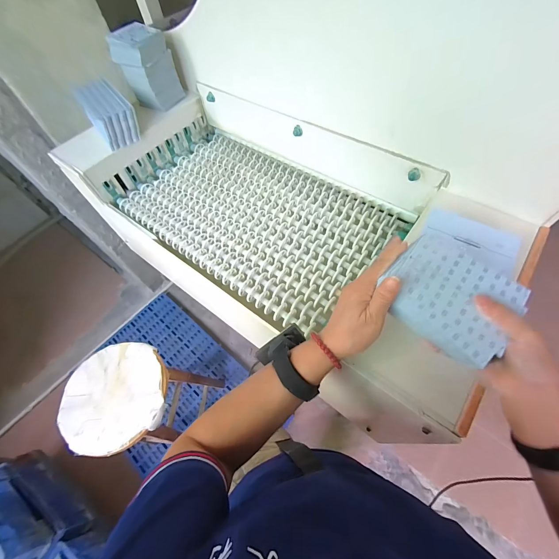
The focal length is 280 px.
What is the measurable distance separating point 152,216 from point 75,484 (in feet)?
3.842

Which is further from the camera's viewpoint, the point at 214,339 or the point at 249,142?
the point at 214,339

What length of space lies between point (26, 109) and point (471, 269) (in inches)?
46.80

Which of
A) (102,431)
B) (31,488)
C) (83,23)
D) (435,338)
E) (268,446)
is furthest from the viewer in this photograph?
(31,488)

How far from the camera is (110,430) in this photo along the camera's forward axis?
0.712m

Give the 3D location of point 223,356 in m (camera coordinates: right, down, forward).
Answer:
(-0.288, 0.392, 1.414)

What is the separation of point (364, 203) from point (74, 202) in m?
1.053

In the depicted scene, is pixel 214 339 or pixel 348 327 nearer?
pixel 348 327

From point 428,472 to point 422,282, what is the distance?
1240 millimetres

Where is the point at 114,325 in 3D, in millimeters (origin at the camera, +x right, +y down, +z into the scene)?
(-958, 268, 1605)

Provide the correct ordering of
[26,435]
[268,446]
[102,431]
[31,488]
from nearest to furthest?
[268,446] < [102,431] < [31,488] < [26,435]

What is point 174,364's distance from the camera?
4.670 ft

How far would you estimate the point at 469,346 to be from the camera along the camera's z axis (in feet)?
0.921

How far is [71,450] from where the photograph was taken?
700 mm

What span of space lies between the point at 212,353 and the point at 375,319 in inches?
49.92

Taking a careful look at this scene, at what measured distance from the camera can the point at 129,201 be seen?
0.748 m

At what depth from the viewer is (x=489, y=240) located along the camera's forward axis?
1.382 feet

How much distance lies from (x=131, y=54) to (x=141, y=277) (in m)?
1.101

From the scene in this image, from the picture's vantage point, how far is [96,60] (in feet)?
2.926

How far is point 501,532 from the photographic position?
3.428 feet

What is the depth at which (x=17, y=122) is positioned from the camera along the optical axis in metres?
0.817

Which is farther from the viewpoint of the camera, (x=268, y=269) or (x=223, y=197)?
(x=223, y=197)

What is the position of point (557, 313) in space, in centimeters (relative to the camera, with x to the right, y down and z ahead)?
(147.2, 17.9, 146.8)
